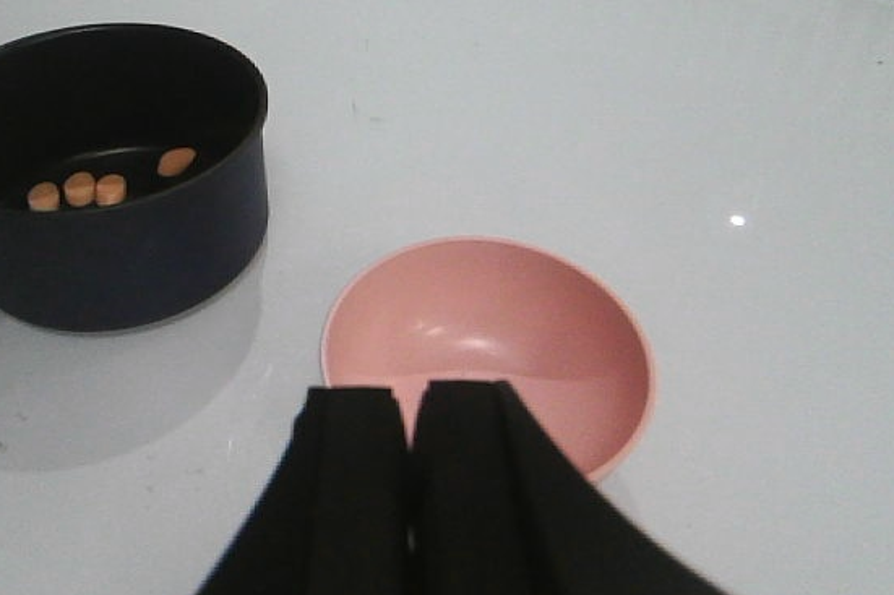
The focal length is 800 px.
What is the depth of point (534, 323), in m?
0.38
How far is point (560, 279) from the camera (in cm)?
36.9
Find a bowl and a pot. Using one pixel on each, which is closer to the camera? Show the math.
Bowl: at (463, 307), depth: about 39.0 cm
Pot: at (98, 99), depth: about 48.4 cm
Compare the depths: 39.0 < 48.4
Closer: bowl
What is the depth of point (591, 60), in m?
0.63
